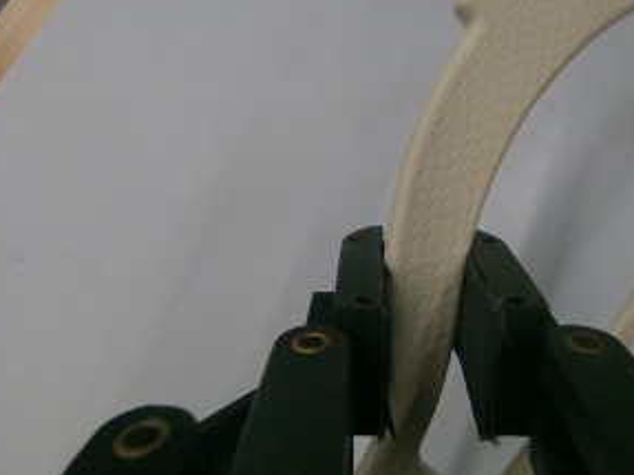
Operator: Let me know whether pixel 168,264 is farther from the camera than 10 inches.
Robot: Nope
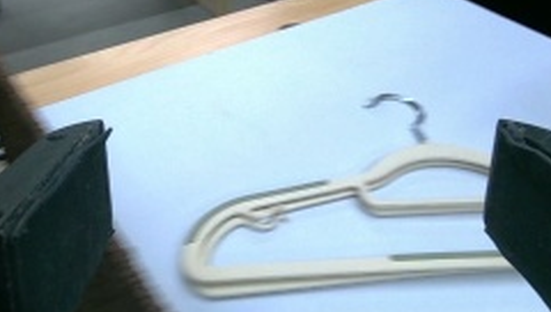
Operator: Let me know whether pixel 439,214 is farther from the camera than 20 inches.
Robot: Nope
